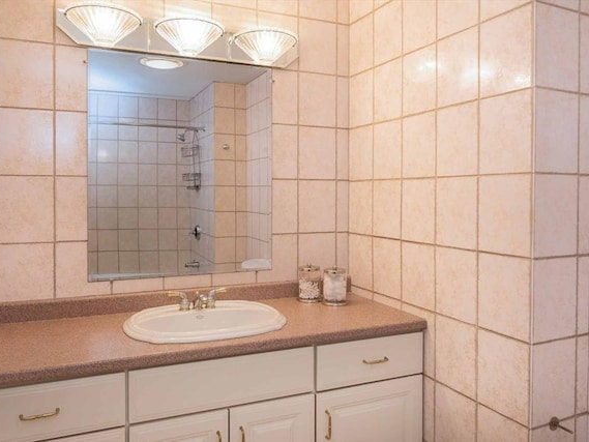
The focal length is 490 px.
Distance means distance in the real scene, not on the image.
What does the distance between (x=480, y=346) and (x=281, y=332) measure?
60 cm

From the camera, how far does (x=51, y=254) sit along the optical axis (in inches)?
67.3

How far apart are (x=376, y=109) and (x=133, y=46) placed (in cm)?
94

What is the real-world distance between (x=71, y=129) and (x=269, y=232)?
32.2 inches

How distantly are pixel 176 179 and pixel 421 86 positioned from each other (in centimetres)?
96

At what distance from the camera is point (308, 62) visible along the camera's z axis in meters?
2.05

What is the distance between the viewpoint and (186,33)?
179 centimetres

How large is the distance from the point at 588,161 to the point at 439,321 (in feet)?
2.16

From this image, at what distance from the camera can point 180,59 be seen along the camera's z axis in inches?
73.3

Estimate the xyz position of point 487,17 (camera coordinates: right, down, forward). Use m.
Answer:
(0.55, -0.59, 1.39)

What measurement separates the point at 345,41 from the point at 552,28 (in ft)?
3.25

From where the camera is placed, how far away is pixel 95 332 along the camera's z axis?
1529 millimetres

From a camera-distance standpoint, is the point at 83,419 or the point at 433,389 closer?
the point at 83,419

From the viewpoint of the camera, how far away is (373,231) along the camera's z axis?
1964mm

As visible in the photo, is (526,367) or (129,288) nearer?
(526,367)

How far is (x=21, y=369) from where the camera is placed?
1212 mm

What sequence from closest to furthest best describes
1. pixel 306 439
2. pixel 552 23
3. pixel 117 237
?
pixel 552 23
pixel 306 439
pixel 117 237

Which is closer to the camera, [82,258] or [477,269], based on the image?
[477,269]

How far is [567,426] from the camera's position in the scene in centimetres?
134

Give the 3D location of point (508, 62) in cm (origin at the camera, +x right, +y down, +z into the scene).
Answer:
(59, -43, 132)

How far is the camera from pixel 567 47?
1.29m

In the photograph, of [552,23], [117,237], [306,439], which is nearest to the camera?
[552,23]

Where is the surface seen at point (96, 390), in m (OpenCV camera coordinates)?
(-0.51, 0.44, 1.28)
